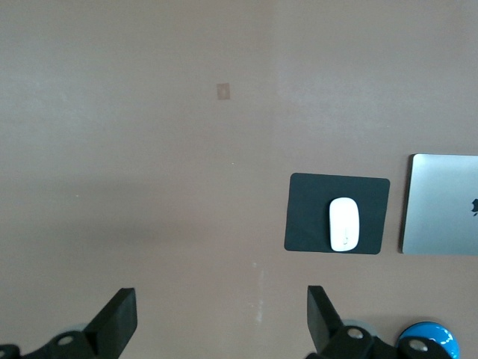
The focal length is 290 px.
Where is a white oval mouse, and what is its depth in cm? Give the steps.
Location: (344, 209)
Edges: (344, 197), (344, 250)
Apparent span = 250 − 197 = 53 px
True span ≈ 11.1 cm
Distance from the camera = focal length × true span / apparent span = 290 × 11.1 / 53 = 60.7 cm
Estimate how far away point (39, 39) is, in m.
0.511
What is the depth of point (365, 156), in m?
0.581
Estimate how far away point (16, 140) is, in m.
0.539
